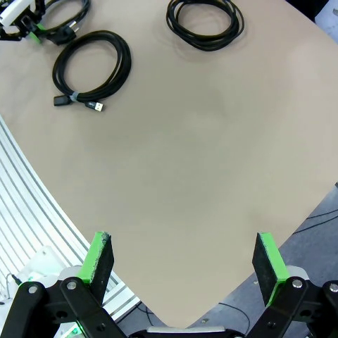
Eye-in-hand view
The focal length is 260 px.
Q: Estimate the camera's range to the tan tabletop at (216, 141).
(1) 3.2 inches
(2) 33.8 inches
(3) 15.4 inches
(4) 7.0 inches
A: (3) 15.4 inches
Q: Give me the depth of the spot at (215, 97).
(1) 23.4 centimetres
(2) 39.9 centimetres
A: (2) 39.9 centimetres
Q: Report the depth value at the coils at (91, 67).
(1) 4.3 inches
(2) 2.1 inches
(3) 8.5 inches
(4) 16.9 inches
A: (4) 16.9 inches
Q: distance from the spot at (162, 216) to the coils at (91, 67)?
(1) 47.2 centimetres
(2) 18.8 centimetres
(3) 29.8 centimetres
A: (3) 29.8 centimetres
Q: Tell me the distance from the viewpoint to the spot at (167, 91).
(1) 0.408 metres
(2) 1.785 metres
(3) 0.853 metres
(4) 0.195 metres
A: (1) 0.408 metres
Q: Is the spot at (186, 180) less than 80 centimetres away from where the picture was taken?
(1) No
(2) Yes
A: (2) Yes
